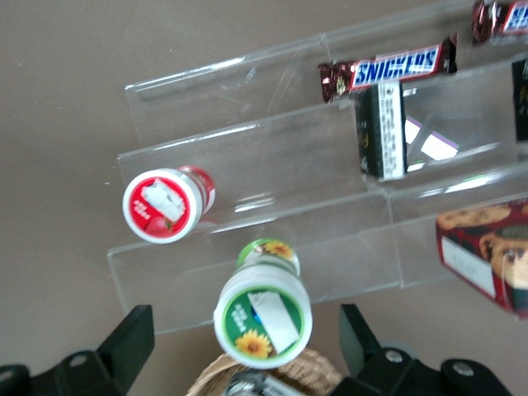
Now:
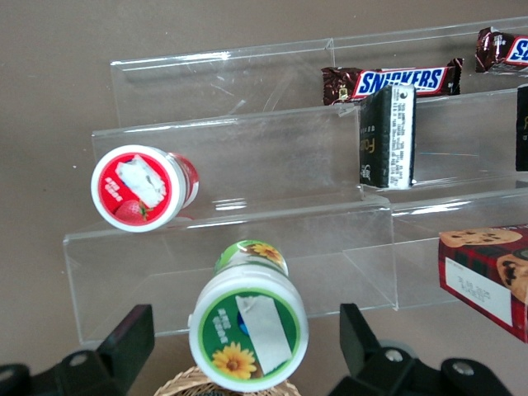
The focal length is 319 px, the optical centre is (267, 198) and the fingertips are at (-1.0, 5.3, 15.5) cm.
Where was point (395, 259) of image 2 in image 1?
[397, 242]
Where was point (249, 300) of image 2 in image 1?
[259, 296]
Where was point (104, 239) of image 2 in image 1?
[140, 250]
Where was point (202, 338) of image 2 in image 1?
[225, 328]
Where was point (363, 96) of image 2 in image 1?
[359, 87]
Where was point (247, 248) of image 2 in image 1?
[260, 247]
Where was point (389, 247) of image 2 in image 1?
[391, 231]
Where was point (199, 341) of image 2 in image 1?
[223, 331]
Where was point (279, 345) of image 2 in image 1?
[287, 329]
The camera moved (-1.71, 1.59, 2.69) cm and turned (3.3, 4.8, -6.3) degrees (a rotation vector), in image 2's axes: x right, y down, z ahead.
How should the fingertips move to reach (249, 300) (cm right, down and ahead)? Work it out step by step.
Match in image 1: (259, 296)
Lens distortion: small
With the camera's turn undone = (259, 296) rotated by (-3.3, -4.8, 6.3) degrees = (220, 314)
Parallax in x = 220 - 249 = -29 px
Pixels from centre = 220 - 267 = -47 px
Depth = (focal length × move right - pixels from centre × move ahead) / parallax = (319 × (-1.71) - (-47) × 2.69) / (-29) = (-545.49 - (-126.43)) / (-29) = -419.06 / (-29) = 14.5 cm
Right of the camera = (x - centre x) × depth / focal length = (249 - 267) × 14.5 / 319 = -0.8 cm
Down from the camera = (y - centre y) × depth / focal length = (300 - 198) × 14.5 / 319 = 4.6 cm
From the fingertips = (right, down, depth) - fingertips = (-0.8, 4.6, 14.5) - (-1.0, 5.3, 15.5) = (0.2, -0.7, -1.0) cm
Between the fingers? yes
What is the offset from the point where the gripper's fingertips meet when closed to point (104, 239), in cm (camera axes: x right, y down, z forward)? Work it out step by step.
Match in image 1: (140, 250)
Lens distortion: small
With the camera's turn undone = (140, 250) rotated by (-3.3, -4.8, 6.3) degrees = (100, 255)
Parallax in y = 255 - 239 = 16 px
Pixels from centre = 255 - 198 = 57 px
Depth = (focal length × move down - pixels from centre × move ahead) / parallax = (319 × 1.59 - 57 × 2.69) / 16 = (507.21 - 153.33) / 16 = 353.88 / 16 = 22.1 cm
Right of the camera = (x - centre x) × depth / focal length = (104 - 267) × 22.1 / 319 = -11.3 cm
Down from the camera = (y - centre y) × depth / focal length = (239 - 198) × 22.1 / 319 = 2.8 cm
From the fingertips = (right, down, depth) - fingertips = (-11.3, 2.8, 22.1) - (-1.0, 5.3, 15.5) = (-10.3, -2.5, 6.6) cm
Between the fingers? no
